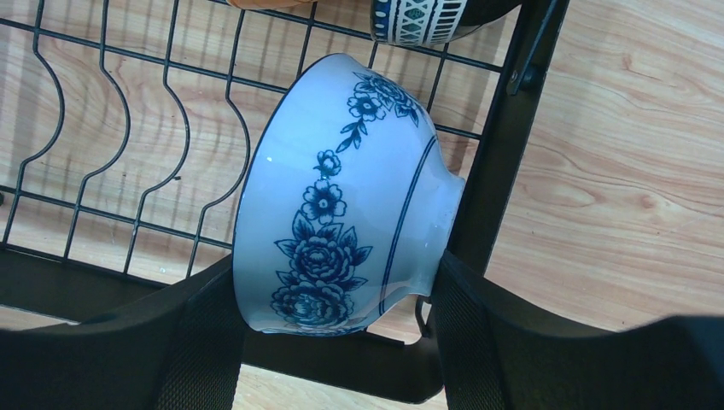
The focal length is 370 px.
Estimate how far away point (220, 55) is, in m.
0.21
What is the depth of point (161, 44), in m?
0.21
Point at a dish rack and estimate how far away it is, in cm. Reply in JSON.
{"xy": [398, 366], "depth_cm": 18.8}
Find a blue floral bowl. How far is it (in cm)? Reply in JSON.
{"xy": [350, 196], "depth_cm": 10.2}
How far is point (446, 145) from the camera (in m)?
0.22
